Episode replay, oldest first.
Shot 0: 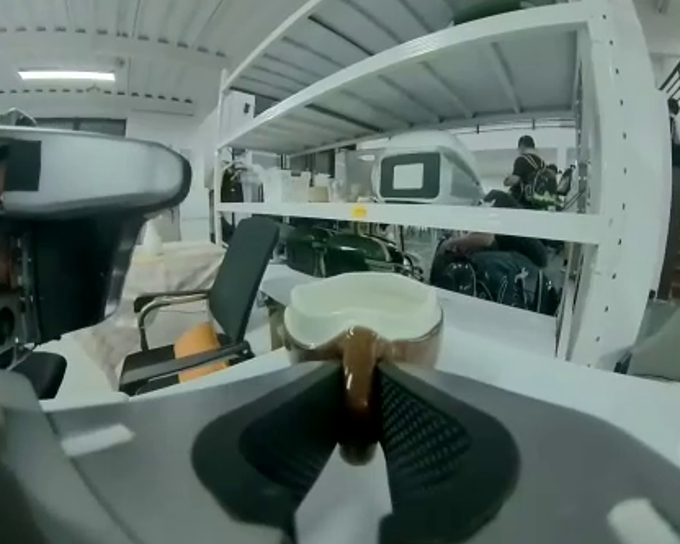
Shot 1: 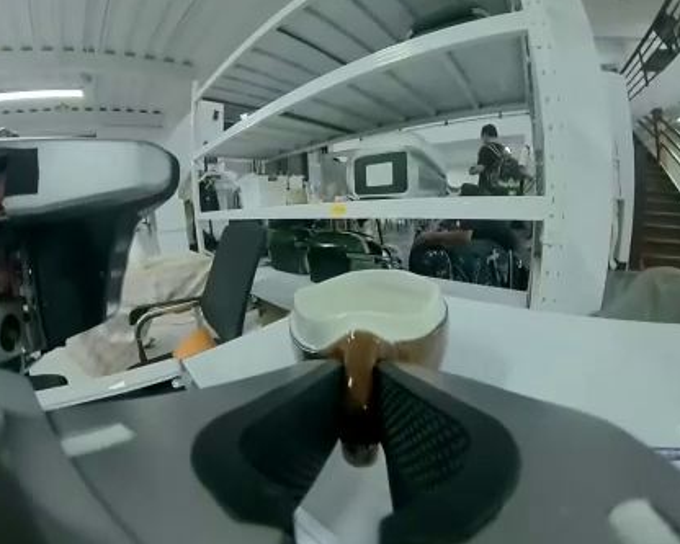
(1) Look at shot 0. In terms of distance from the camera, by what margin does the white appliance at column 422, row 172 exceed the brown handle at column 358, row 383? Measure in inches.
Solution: 21.5 inches
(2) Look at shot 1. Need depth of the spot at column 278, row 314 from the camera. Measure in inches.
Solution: 50.2 inches
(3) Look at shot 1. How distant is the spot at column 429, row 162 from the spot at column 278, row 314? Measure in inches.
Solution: 39.5 inches
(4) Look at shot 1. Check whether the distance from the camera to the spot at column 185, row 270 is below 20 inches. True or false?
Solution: false
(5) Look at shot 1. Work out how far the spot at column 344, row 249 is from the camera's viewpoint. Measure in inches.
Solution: 41.6 inches
